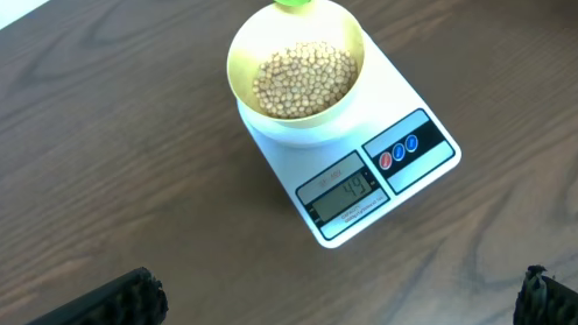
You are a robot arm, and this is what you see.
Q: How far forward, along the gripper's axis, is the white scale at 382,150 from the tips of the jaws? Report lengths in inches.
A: ~9.6 inches
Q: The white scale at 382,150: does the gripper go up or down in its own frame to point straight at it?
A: down
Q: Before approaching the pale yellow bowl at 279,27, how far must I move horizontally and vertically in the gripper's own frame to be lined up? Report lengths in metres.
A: 0.059 metres left, 0.032 metres up
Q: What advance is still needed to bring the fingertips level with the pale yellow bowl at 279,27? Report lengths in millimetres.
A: ~295 millimetres
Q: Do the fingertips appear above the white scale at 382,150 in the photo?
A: no
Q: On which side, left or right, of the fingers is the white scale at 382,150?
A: right
